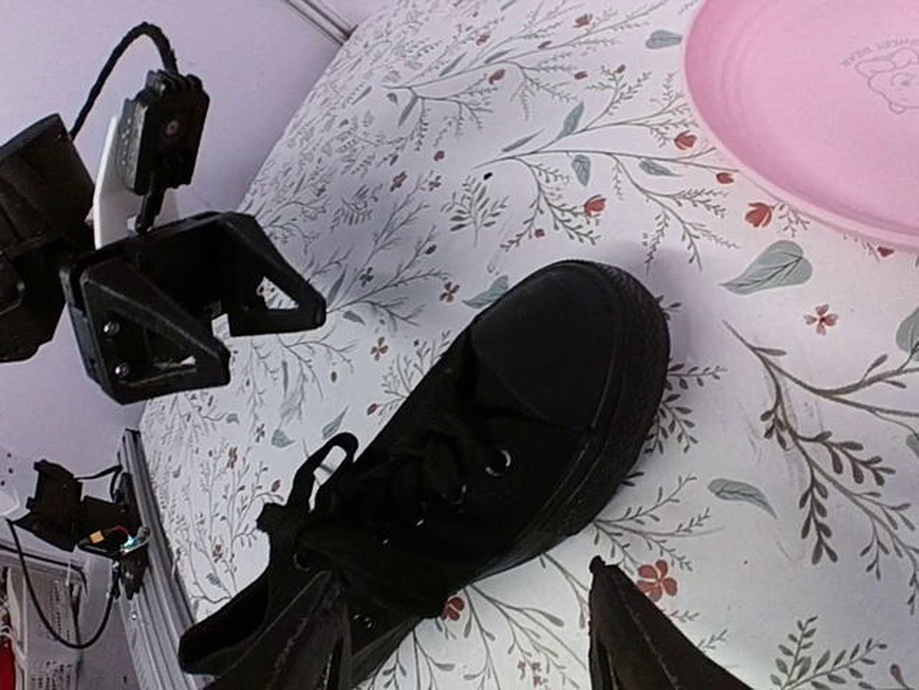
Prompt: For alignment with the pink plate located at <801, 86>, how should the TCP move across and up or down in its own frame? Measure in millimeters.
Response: Right: 145 millimetres, then up: 120 millimetres

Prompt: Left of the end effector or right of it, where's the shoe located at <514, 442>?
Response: Right

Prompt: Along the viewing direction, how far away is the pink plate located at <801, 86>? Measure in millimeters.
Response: Around 155 millimetres

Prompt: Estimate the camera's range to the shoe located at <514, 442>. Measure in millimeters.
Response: Around 142 millimetres

